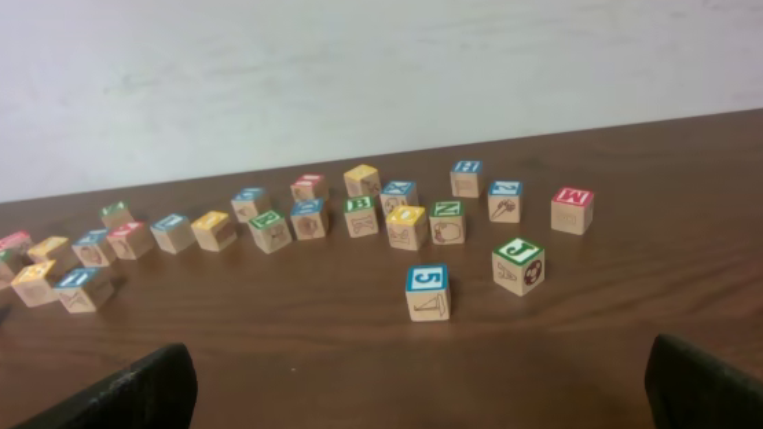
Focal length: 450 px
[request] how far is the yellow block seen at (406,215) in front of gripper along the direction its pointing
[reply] roughly 30.6 centimetres
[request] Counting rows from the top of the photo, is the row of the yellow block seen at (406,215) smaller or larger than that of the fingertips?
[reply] smaller
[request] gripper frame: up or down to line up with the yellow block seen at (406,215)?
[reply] down
